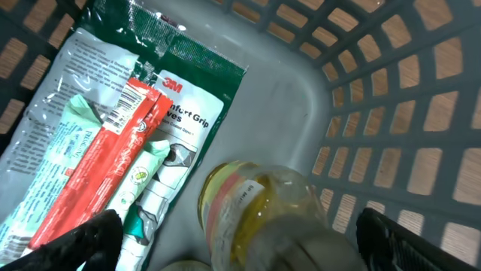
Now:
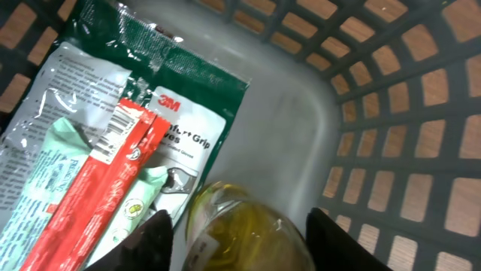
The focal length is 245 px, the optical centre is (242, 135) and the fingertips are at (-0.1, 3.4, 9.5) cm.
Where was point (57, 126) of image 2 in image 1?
[73, 101]
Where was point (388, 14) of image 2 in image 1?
[370, 5]
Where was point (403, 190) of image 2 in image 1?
[377, 163]
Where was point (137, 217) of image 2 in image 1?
[142, 184]
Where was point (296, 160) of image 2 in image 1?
[288, 141]
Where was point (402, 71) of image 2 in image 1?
[382, 58]
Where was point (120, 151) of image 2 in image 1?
[128, 124]
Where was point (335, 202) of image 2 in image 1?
[322, 178]
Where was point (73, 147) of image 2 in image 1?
[87, 120]
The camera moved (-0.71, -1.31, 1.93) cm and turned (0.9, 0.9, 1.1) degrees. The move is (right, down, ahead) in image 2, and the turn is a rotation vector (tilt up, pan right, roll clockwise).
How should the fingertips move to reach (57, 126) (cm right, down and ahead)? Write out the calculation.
Match in image 1: (73, 101)
Lens distortion: small
With the camera's turn undone = (73, 101) rotated by (-0.9, -0.9, -1.1) degrees = (67, 108)
Shift in y = 108 - 126 = -18 px
Pixels from centre = 108 - 135 = -27 px
Depth = (focal length · move down - pixels from centre · move ahead) / shift = (245 · (-1.31) - (-27) · 1.93) / (-18) = (-320.95 - (-52.11)) / (-18) = -268.84 / (-18) = 14.9 cm
Right of the camera ≈ -11.4 cm
Down from the camera ≈ -0.6 cm
Offset = (right, down, depth) - fingertips = (-11.4, -0.6, 14.9) - (-0.1, 3.4, 9.5) = (-11.3, -4.0, 5.4) cm
Is that point where the fingertips would close? no
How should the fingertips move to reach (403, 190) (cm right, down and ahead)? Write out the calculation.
Match in image 1: (377, 163)
Lens distortion: small
With the camera's turn undone = (377, 163) rotated by (-0.9, -0.9, -1.1) degrees = (373, 164)
Shift in x = 373 - 403 = -30 px
Pixels from centre = 373 - 242 = 131 px
Depth = (focal length · move right - pixels from centre · move ahead) / shift = (245 · (-0.71) - 131 · 1.93) / (-30) = (-173.95 - 252.83) / (-30) = -426.78 / (-30) = 14.2 cm
Right of the camera ≈ 9.5 cm
Down from the camera ≈ 3.3 cm
Offset = (right, down, depth) - fingertips = (9.5, 3.3, 14.2) - (-0.1, 3.4, 9.5) = (9.6, -0.1, 4.7) cm
Is that point where the fingertips would close? no
